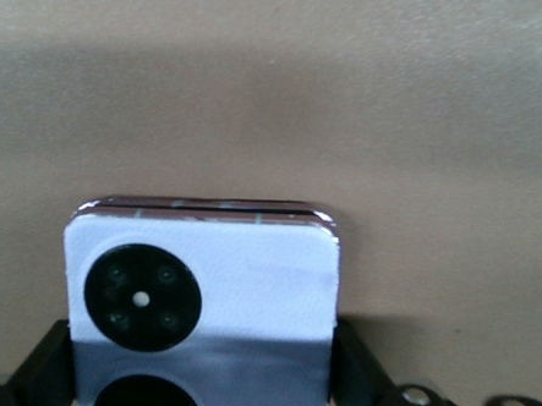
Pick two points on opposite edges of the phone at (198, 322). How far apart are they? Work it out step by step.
Real size: about 7.2 cm
Opposite edges: (70, 322), (334, 322)
Size in the image = 334 - 70 = 264 px
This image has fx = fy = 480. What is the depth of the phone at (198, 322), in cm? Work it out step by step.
Distance = focal length * real size / size in the image = 480 * 7.2 / 264 = 13.1 cm
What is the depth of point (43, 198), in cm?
13.9
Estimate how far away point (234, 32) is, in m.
0.124
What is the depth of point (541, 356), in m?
0.138
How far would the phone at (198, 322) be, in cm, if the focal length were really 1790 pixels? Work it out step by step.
Distance = focal length * real size / size in the image = 1790 * 7.2 / 264 = 48.8 cm
